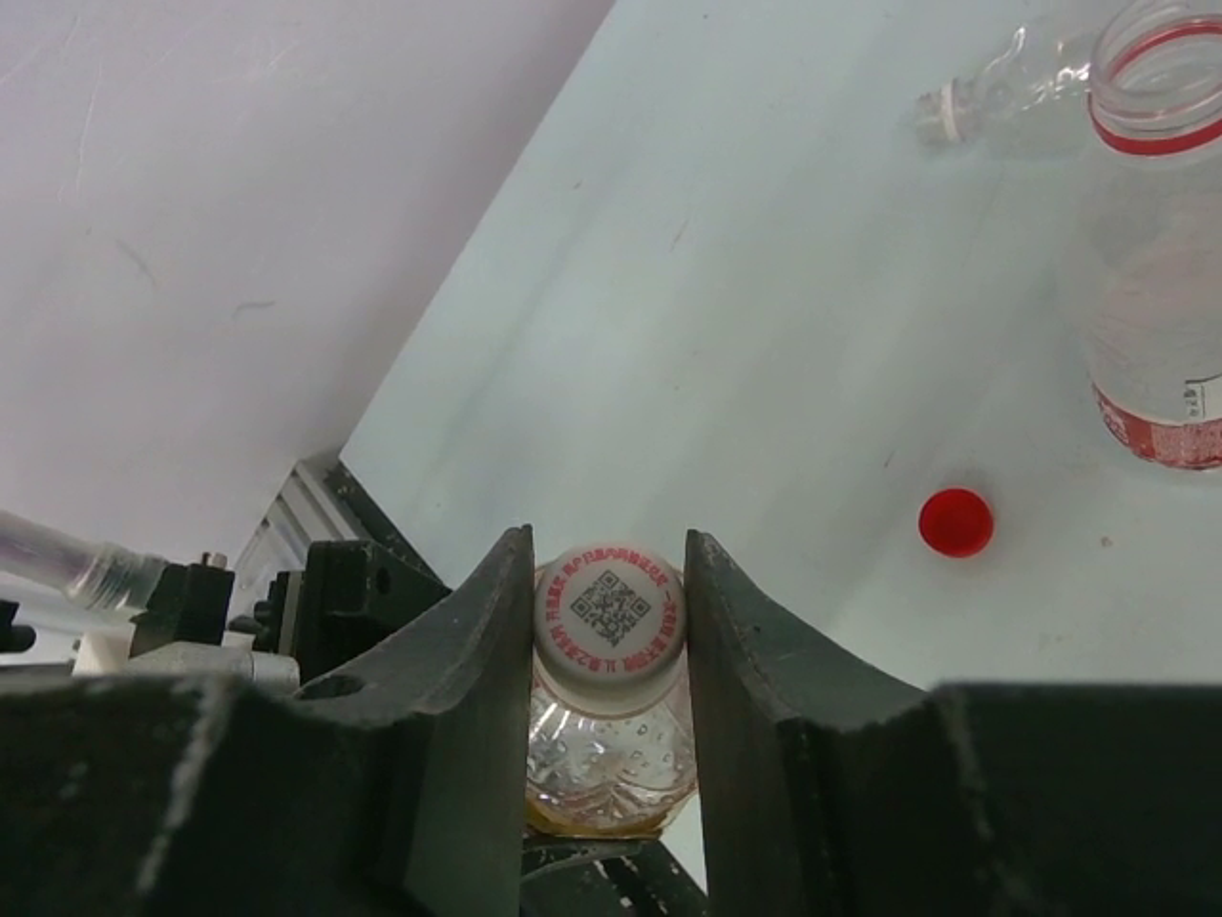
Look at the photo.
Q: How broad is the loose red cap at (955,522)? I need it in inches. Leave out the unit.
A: 1.3
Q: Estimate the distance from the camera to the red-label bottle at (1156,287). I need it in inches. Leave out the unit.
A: 7.5
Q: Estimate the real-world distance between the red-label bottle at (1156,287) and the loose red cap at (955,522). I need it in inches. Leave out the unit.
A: 7.1
